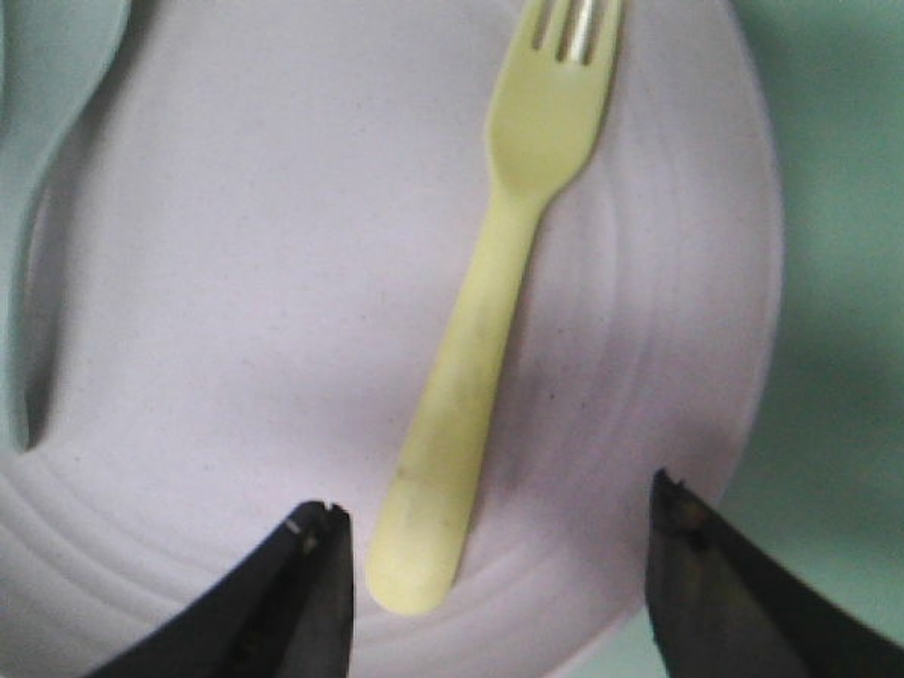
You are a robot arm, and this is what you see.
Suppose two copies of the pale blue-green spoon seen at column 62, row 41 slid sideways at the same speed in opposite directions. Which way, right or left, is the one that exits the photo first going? left
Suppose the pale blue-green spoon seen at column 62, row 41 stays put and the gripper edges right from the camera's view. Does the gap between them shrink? no
